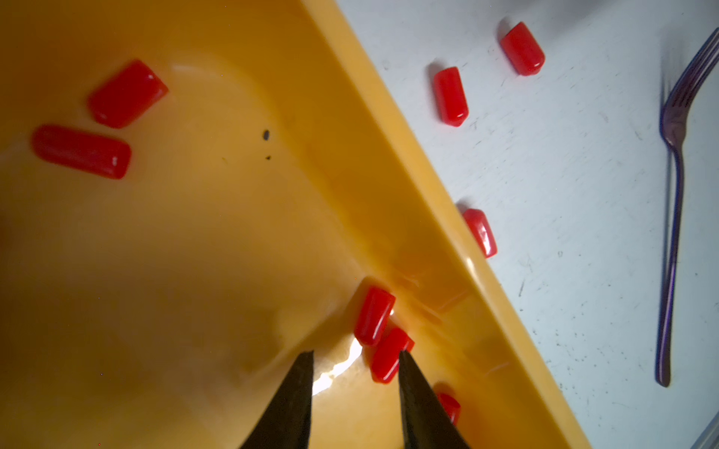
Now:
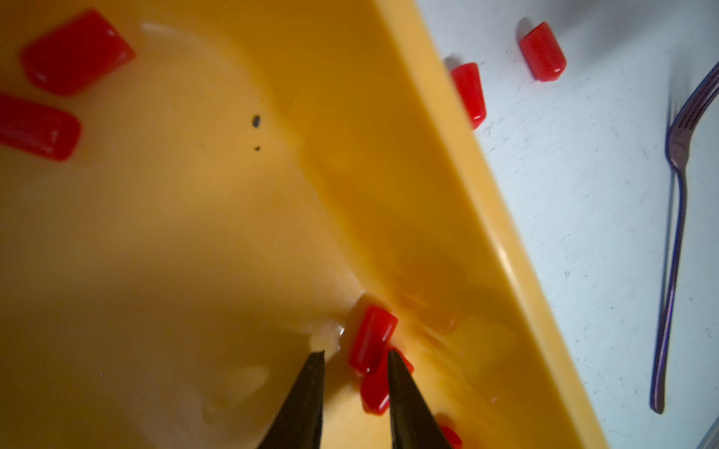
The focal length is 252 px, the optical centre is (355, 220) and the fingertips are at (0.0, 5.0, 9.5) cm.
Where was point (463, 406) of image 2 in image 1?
[461, 374]
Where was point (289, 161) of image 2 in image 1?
[295, 166]
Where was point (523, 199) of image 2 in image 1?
[512, 187]
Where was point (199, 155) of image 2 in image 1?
[221, 166]
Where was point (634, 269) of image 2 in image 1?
[631, 246]
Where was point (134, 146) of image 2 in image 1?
[171, 163]
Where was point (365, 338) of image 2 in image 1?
[367, 317]
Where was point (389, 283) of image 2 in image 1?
[387, 266]
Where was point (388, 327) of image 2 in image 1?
[387, 306]
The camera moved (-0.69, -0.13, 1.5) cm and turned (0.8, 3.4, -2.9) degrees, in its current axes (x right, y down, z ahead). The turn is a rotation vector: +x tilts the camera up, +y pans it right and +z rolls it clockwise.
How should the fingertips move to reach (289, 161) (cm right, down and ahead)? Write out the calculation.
Same point in image 1: (295, 166)
Lens distortion: small
With the camera's turn undone = (295, 166) rotated by (-0.8, -3.4, 2.9) degrees = (282, 165)
Shift in x = 282 - 289 = -7 px, too small to triangulate
Estimated depth ≈ 8.9 cm
Right of the camera ≈ -2.3 cm
Down from the camera ≈ -1.9 cm
From the fingertips = (right, down, depth) - fingertips = (-2.3, -1.9, 8.9) - (0.0, 5.0, 9.5) = (-2.3, -6.9, -0.6) cm
If I closed now, would that point be between the fingertips? no
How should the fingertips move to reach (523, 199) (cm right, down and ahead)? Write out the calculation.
Same point in image 1: (512, 187)
Lens distortion: small
With the camera's turn undone = (512, 187) rotated by (-0.8, -3.4, 2.9) degrees = (493, 199)
Shift in x = 493 - 523 = -30 px
Pixels from centre = 493 - 355 = 138 px
Depth = (focal length · move right - pixels from centre · move ahead) / shift = (252 · (-0.69) - 138 · 1.5) / (-30) = (-173.88 - 207) / (-30) = -380.88 / (-30) = 12.7 cm
Right of the camera ≈ 8.5 cm
Down from the camera ≈ -0.9 cm
From the fingertips = (right, down, depth) - fingertips = (8.5, -0.9, 12.7) - (0.0, 5.0, 9.5) = (8.5, -5.9, 3.2) cm
If I closed now, would that point be between the fingertips? no
